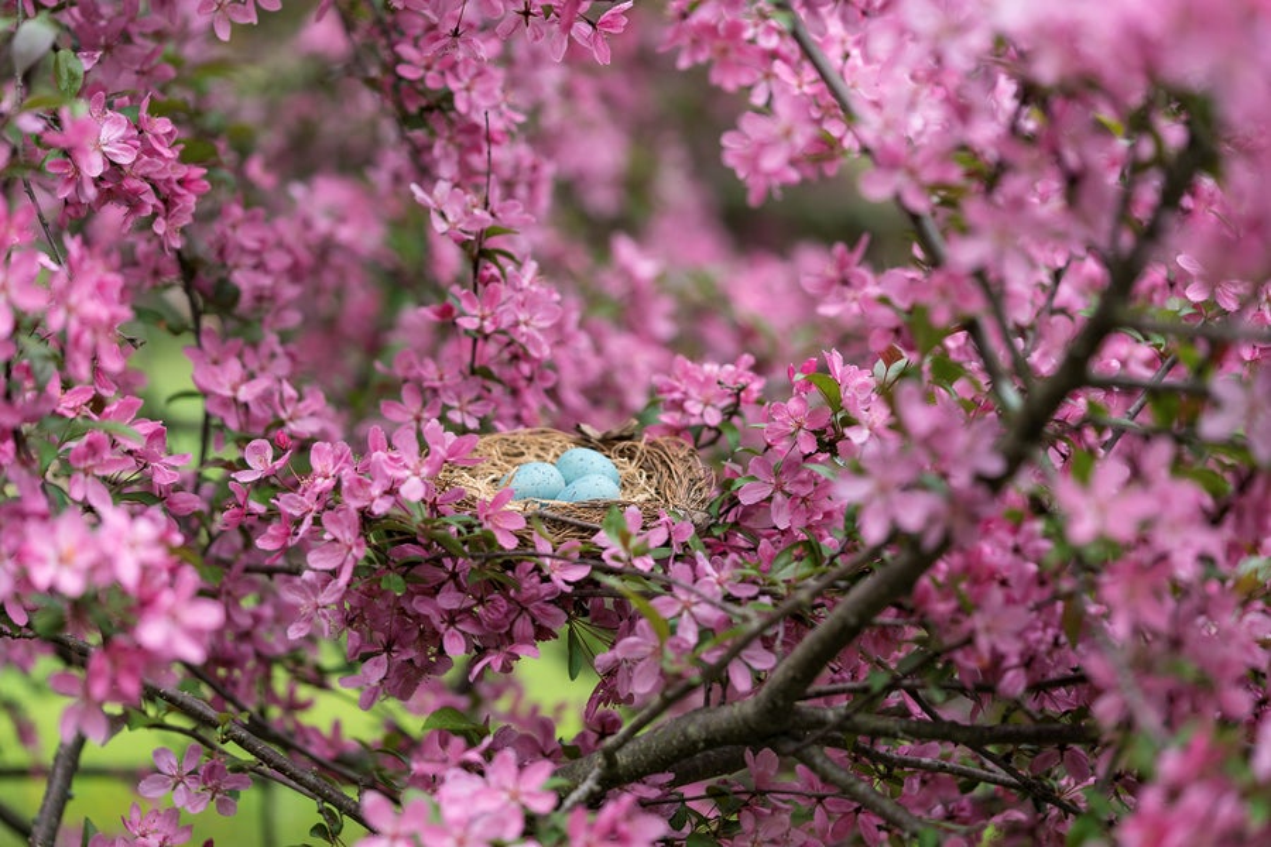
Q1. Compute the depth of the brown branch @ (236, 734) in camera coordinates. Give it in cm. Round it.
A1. 82cm

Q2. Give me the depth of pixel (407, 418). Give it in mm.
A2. 945mm

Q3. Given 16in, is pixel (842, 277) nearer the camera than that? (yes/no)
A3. no

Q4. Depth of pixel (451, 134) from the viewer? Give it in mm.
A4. 982mm

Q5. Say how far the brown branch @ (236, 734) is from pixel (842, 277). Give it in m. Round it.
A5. 0.40m

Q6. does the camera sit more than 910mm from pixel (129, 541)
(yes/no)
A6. no

